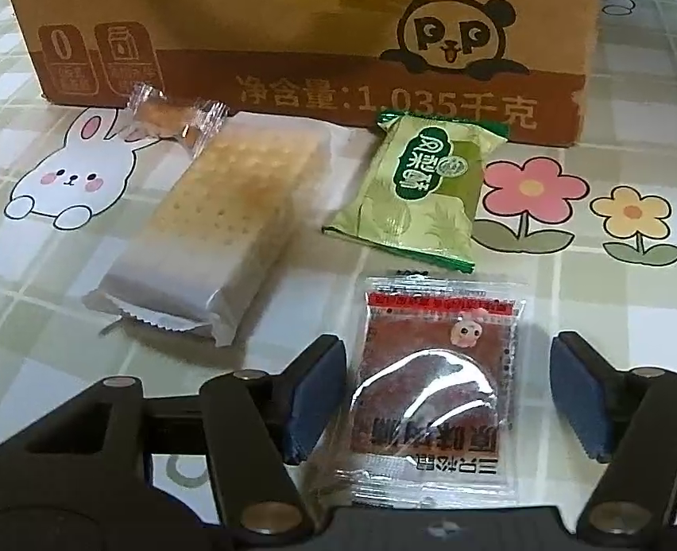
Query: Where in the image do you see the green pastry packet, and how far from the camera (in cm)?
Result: (426, 185), 19.5 cm
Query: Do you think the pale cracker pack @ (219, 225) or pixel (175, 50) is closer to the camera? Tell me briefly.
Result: The pale cracker pack @ (219, 225), I think.
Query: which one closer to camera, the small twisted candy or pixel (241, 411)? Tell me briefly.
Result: Pixel (241, 411) is nearer the lens.
